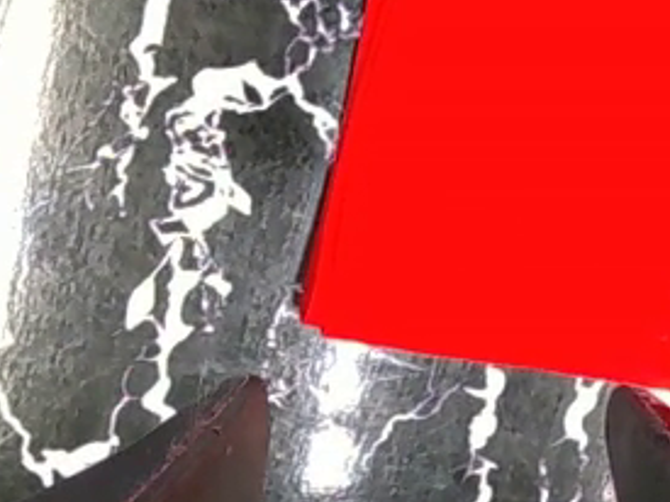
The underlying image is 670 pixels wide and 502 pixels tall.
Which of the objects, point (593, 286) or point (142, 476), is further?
point (593, 286)

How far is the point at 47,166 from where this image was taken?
0.895 feet

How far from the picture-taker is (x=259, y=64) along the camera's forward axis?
0.890 feet

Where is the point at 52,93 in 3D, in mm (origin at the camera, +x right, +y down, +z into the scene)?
(-75, -42, 268)

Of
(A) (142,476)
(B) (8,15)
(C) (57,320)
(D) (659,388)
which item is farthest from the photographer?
(D) (659,388)

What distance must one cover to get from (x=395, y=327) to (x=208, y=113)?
8.5cm

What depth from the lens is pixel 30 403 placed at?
29.1cm

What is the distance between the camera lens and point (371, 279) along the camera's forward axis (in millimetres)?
290

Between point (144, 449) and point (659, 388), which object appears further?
point (659, 388)

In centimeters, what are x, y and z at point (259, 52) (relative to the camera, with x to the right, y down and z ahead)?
(-2.0, -5.5, 27.1)

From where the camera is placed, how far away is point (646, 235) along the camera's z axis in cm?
29.5

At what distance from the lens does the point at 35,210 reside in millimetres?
276

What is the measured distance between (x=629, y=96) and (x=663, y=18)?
2.5 cm

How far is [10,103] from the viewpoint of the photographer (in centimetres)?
26.7

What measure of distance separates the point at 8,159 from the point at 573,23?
0.16 m

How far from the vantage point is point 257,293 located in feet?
0.95

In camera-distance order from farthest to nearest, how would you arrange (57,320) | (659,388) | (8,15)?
(659,388), (57,320), (8,15)

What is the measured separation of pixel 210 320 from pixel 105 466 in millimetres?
185

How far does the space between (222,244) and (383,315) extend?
53 millimetres

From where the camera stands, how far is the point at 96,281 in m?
0.28

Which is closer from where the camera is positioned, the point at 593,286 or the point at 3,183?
the point at 3,183

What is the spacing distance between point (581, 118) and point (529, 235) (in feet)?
0.13

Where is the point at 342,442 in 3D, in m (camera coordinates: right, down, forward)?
(0.003, 0.062, 0.306)
